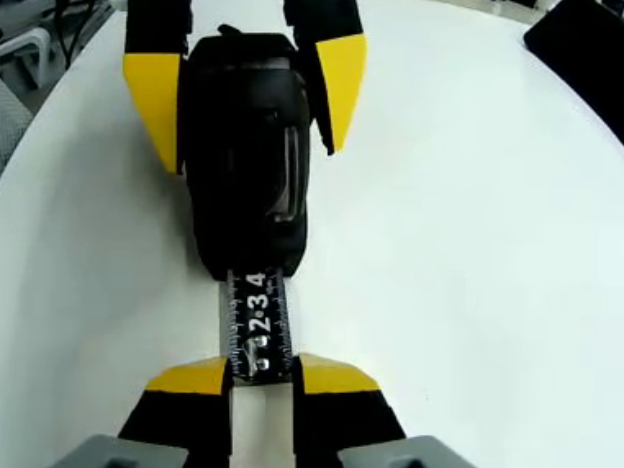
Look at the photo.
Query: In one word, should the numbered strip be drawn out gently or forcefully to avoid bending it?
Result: Gently
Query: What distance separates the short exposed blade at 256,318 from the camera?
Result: roughly 13.4 cm
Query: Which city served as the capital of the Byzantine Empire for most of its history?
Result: Constantinople served as the capital of the Byzantine Empire for most of its history.
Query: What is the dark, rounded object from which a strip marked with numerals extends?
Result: It is a tape measure.
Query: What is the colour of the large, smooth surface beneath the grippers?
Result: White
